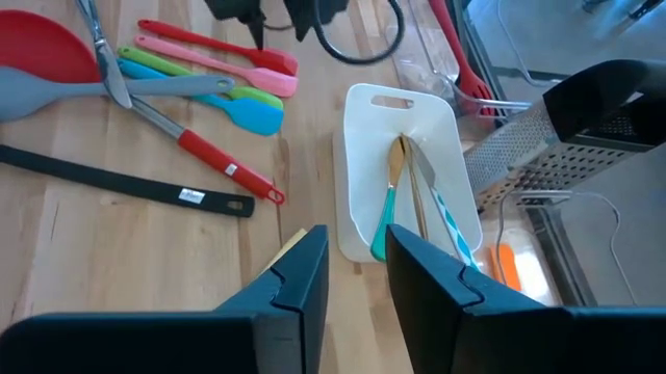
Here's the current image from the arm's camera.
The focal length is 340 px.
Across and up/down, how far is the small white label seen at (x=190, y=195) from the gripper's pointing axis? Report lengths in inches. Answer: 6.2 in to the left; 3.1 in down
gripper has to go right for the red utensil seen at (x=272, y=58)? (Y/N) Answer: N
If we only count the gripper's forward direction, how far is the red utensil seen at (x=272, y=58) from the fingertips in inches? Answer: roughly 15.6 in
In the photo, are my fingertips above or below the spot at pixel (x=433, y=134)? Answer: below
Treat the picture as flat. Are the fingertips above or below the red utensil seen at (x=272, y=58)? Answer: below
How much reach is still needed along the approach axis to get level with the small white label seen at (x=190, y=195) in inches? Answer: roughly 9.0 in
